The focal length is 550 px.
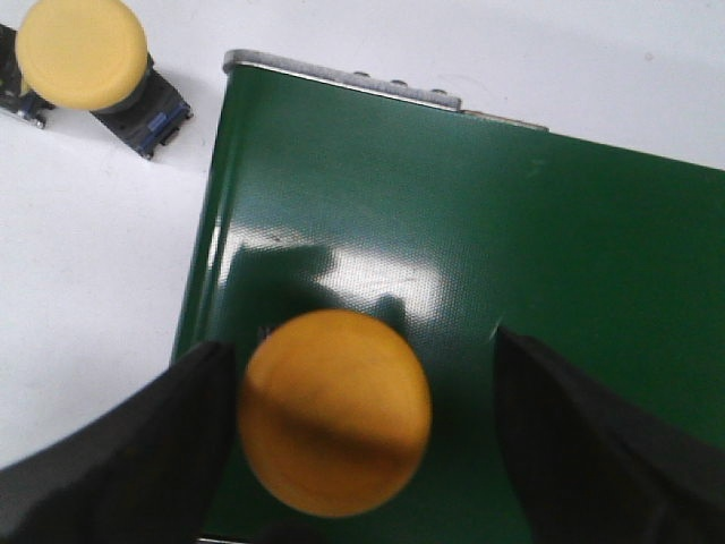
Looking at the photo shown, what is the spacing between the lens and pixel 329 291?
0.182 m

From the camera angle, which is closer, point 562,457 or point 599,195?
point 562,457

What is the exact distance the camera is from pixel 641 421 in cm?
8.3

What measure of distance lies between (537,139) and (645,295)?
66 mm

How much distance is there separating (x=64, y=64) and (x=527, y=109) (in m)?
0.195

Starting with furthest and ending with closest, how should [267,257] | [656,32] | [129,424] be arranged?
[656,32], [267,257], [129,424]

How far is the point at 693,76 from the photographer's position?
0.913 ft

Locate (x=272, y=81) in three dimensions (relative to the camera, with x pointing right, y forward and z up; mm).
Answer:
(-30, 181, 54)

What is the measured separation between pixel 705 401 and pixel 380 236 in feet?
0.423

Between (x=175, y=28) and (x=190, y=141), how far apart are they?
50mm

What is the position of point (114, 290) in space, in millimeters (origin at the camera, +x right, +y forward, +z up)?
(-107, 240, -19)

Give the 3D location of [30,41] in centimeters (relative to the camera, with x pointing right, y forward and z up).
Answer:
(-10.1, 16.9, 6.2)

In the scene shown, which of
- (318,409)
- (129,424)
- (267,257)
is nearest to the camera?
(129,424)

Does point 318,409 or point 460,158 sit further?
point 460,158

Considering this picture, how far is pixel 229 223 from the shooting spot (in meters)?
0.180

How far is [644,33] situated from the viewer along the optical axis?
0.276m

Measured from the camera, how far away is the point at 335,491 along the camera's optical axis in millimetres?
115

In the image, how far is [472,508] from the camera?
185 millimetres

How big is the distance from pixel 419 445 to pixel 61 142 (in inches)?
8.08

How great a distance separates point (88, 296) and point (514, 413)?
0.194 m

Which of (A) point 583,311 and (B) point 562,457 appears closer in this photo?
(B) point 562,457

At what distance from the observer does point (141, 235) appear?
9.54 inches

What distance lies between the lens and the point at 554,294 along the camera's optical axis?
19.2 cm
